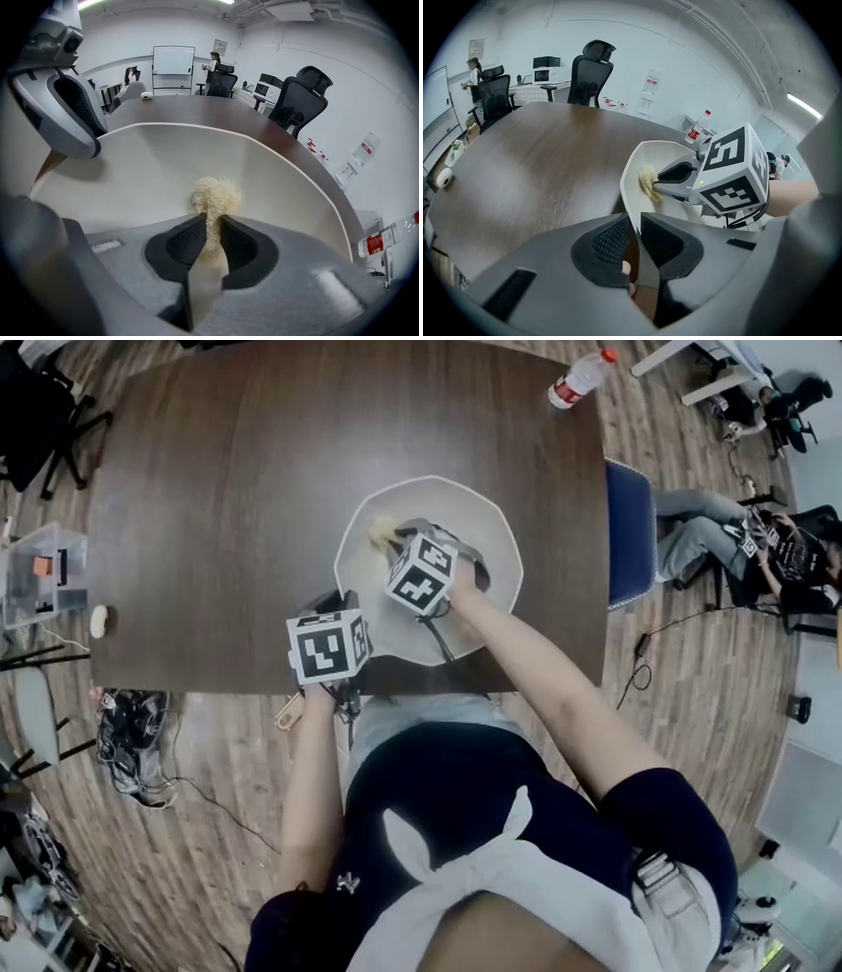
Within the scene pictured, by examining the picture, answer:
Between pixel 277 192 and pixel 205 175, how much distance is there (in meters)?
0.087

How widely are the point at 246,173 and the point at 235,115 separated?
1.262ft

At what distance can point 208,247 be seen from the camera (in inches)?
4.24

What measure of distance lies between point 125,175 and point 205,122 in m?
0.281

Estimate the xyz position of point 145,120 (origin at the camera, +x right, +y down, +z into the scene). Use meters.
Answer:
(-0.218, -0.150, 0.279)

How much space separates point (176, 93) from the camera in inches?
117.89

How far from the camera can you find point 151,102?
406 millimetres

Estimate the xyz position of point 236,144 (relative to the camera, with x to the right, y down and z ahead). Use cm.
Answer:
(2.8, -2.3, 10.8)

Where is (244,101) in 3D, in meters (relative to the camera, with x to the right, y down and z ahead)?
(0.620, -1.210, 1.612)

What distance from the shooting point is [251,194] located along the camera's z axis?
4.74 inches

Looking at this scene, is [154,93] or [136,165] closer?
[136,165]

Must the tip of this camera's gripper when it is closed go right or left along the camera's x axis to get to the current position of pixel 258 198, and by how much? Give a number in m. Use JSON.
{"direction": "right", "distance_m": 0.065}

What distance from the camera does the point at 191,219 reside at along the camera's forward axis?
0.093 meters

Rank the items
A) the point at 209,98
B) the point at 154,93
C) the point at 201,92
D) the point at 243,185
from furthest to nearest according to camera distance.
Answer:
1. the point at 154,93
2. the point at 201,92
3. the point at 209,98
4. the point at 243,185

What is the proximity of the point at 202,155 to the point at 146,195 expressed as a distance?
8.9cm

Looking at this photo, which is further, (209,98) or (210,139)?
(209,98)

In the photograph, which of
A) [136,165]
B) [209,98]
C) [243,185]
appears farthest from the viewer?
[209,98]

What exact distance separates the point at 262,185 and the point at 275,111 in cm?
96.3

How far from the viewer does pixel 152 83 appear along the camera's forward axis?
2.407 meters

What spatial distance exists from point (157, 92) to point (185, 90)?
39.95 inches

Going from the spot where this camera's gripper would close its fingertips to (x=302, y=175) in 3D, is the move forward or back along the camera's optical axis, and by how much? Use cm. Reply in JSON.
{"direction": "back", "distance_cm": 2.6}

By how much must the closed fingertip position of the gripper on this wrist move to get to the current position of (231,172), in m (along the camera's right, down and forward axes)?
(0.034, -0.045, 0.019)

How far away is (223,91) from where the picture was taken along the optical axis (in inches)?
67.95

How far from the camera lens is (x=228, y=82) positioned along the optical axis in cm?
160.0

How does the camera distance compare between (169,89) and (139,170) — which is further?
(169,89)

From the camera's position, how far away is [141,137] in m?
0.094

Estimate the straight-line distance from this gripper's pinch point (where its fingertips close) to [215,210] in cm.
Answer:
1.2
